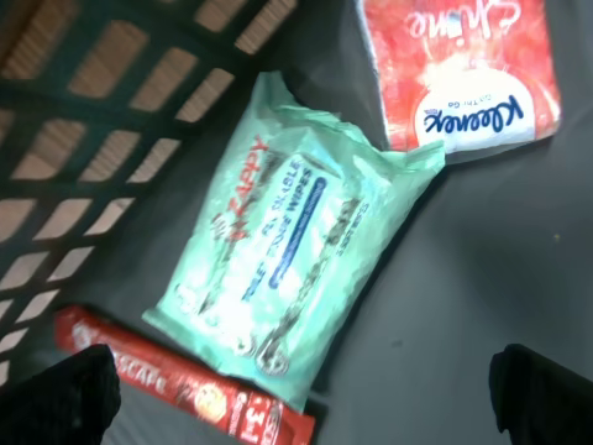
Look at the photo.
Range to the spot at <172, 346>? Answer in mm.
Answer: 209mm
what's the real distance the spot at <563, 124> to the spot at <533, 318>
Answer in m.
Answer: 0.072m
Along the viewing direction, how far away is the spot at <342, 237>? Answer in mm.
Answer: 145mm
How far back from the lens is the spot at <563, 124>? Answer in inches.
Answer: 5.3in
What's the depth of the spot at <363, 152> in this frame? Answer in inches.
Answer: 5.4in
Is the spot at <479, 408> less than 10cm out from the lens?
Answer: no
